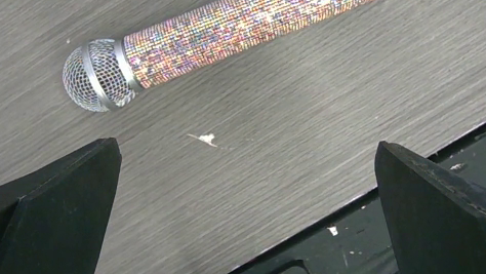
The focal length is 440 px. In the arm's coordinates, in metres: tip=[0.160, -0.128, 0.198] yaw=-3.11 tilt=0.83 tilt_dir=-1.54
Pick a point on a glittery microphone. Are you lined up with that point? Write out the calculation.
Glittery microphone: at (114, 68)
Going straight down, the gripper lands at: (248, 108)
Offset right in the image ≈ -0.087 m
Offset up in the image ≈ 0.029 m
Image right, in the arm's axes = (cos(yaw), sin(yaw)) = (cos(-3.11), sin(-3.11)) = (-1.000, -0.032)
Image up, in the arm's axes = (-sin(yaw), cos(yaw)) = (0.032, -1.000)
Move = offset right × image right + offset up × image up = -0.087 × (-1.000, -0.032) + 0.029 × (0.032, -1.000) = (0.088, -0.026) m
New position = tip + move = (0.160, -0.128) + (0.088, -0.026) = (0.248, -0.154) m
Length of the move = √(0.088² + (-0.026)²) = 0.092 m
Lined up (within 0.02 m)? 0.092 ≥ 0.02, so no
